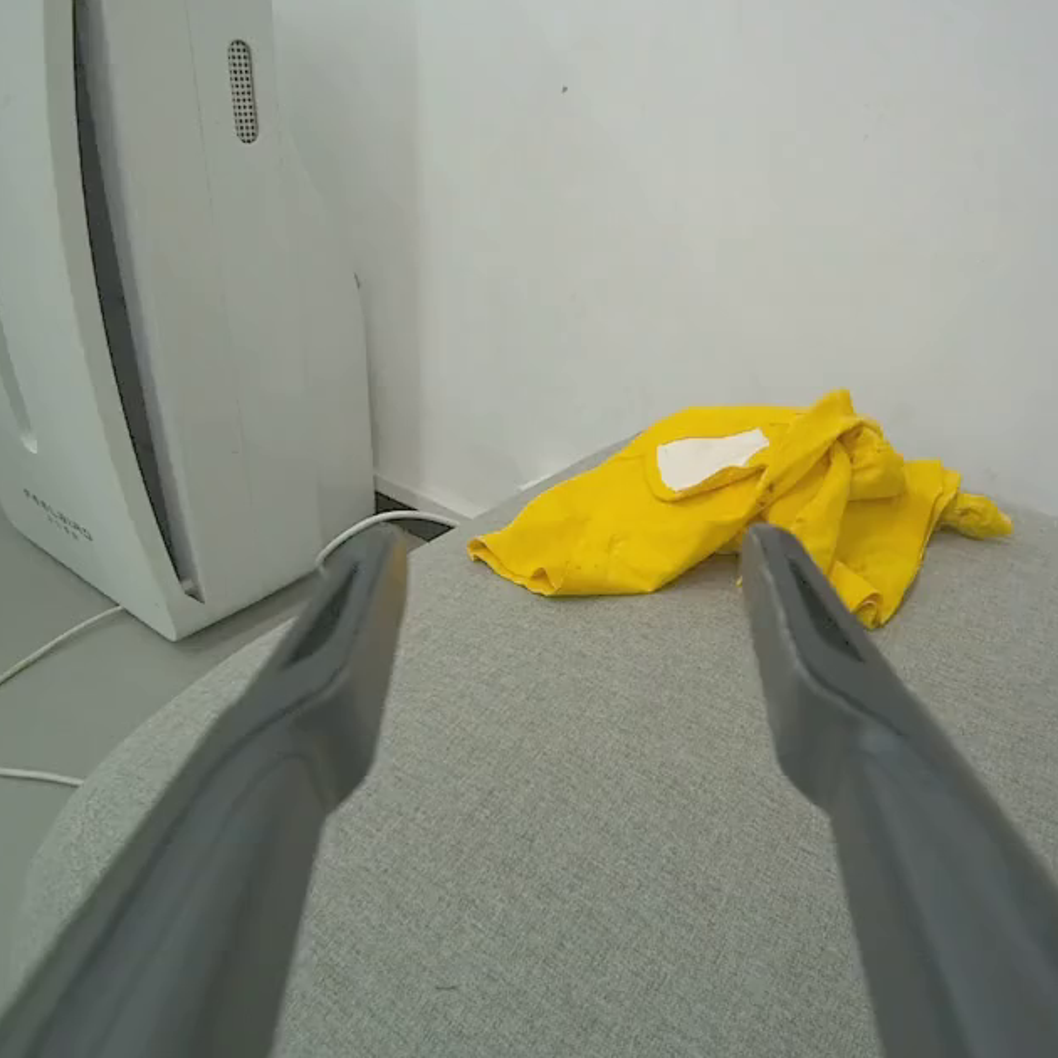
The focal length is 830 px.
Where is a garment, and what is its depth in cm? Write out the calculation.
Position in the image: (722, 467)
Opposite edges: (566, 481), (1009, 524)
Size in the image = √((1009 - 566)² + (524 - 481)²) = 445 px
True size ≈ 24.8 cm
Distance = focal length · true size / size in the image = 830 · 24.8 / 445 = 46.3 cm
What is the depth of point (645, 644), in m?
0.363
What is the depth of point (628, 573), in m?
0.401
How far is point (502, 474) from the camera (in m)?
1.046
